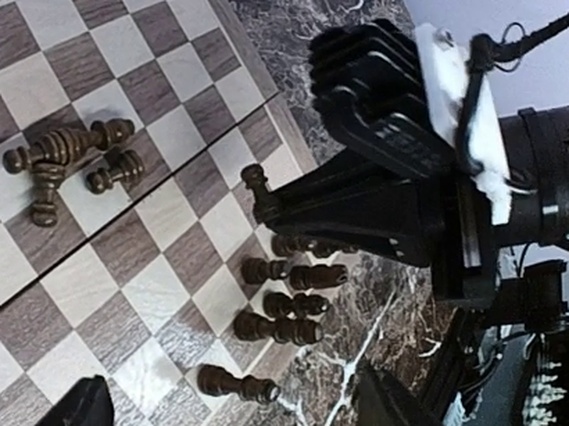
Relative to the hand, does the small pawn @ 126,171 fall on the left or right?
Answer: left
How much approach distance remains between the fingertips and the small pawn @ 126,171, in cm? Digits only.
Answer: 14.0
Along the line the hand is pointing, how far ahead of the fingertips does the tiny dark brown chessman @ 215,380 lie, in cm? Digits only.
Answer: 9.6
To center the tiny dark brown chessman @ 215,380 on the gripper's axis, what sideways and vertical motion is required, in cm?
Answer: 0.7 left, 11.6 down
